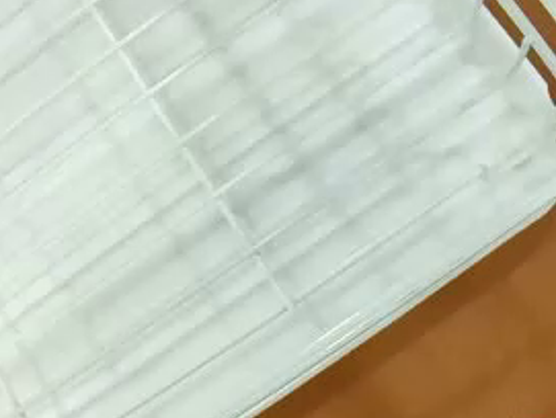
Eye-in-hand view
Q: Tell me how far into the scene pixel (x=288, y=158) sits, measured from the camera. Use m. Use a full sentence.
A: As far as I can tell, pixel (x=288, y=158) is 0.301 metres from the camera.
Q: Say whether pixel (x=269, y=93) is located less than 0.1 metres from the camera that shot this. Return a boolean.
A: false
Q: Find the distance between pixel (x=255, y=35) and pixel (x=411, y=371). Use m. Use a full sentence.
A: The vector from pixel (x=255, y=35) to pixel (x=411, y=371) has a length of 0.153 metres.
